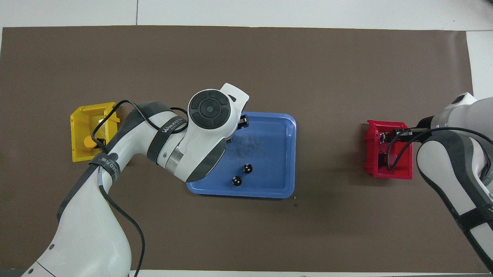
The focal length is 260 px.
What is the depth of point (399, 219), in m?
0.827
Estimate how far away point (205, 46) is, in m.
0.889
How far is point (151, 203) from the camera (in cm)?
83.8
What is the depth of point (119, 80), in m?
0.880
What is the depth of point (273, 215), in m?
0.830
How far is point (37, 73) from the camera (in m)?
0.886
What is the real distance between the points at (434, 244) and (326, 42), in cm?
72.4
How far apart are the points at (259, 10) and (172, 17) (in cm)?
30.1
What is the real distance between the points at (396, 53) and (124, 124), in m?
0.875
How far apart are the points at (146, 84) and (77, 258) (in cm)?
65.5
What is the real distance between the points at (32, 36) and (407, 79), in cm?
128.8
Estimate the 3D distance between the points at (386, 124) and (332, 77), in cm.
22.9
